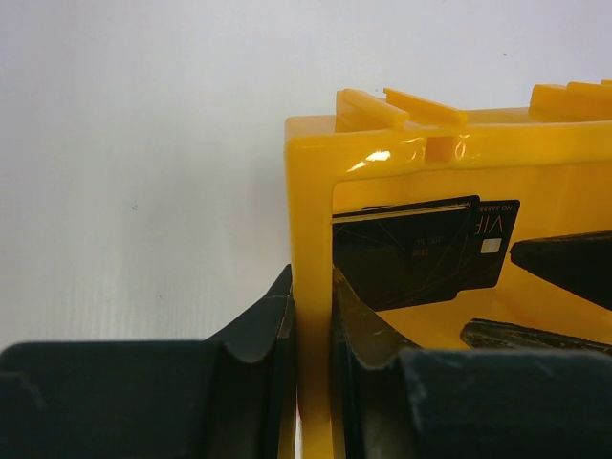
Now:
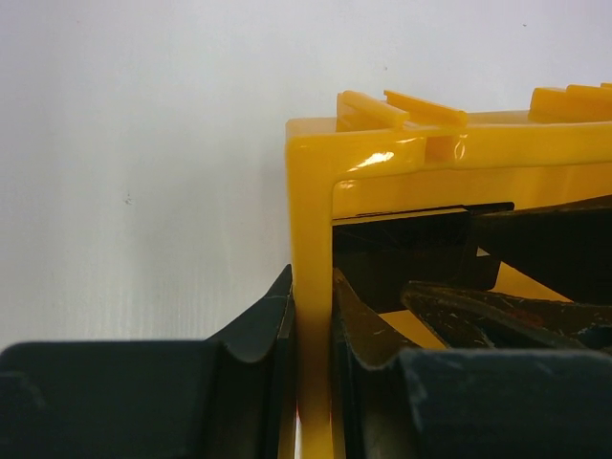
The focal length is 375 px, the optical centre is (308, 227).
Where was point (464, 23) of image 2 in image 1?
[449, 46]
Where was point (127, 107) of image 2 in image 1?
[133, 119]
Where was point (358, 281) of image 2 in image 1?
moved
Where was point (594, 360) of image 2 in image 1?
on the gripper
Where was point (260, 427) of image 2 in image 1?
on the gripper
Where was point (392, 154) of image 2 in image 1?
moved
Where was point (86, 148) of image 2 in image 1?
[93, 157]
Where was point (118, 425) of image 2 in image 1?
on the gripper
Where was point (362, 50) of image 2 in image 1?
[354, 69]
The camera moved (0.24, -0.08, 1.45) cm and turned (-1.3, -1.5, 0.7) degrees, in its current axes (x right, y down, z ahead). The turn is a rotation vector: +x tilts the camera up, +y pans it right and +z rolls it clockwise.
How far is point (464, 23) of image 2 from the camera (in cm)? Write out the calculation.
Match in image 1: (449, 46)
Lens distortion: small
Corrected for the turn = (449, 46) rotated by (1.3, 1.5, -0.7) degrees = (460, 32)
Shift in y = 32 - 23 = 9 px, too small to triangulate
Estimated depth ≈ 28.8 cm
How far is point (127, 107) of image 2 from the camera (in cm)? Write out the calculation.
Match in image 1: (133, 119)
Lens distortion: small
Corrected for the turn = (133, 119) rotated by (1.3, 1.5, -0.7) degrees = (142, 113)
Shift in x = 142 - 127 = 15 px
Pixels from centre = 142 - 308 = -166 px
Depth = (focal length * move right - pixels from centre * move ahead) / shift = (375 * 0.24 - (-166) * 1.45) / 15 = (90 - (-240.7)) / 15 = 330.7 / 15 = 22.0 cm
